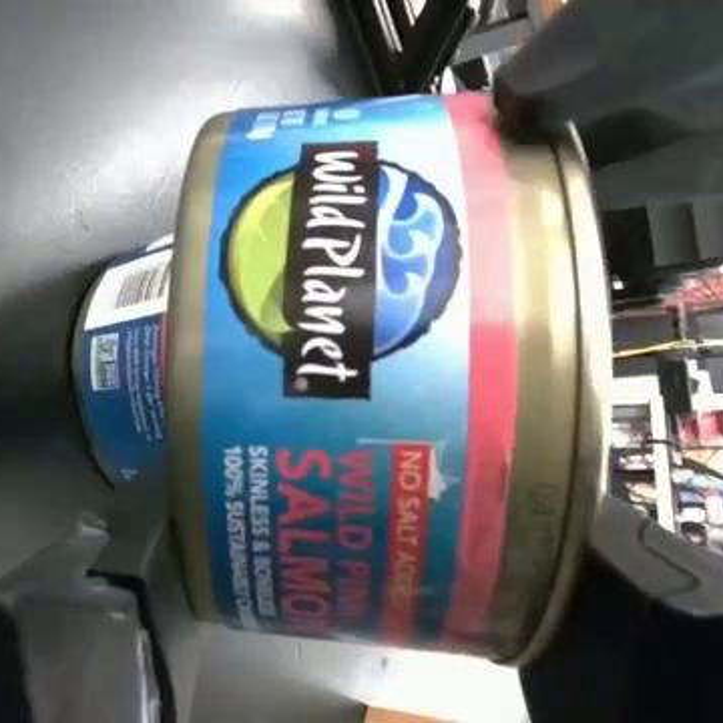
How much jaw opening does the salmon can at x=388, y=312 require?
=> About 4.4 centimeters.
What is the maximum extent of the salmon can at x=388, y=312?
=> About 6.5 centimeters.
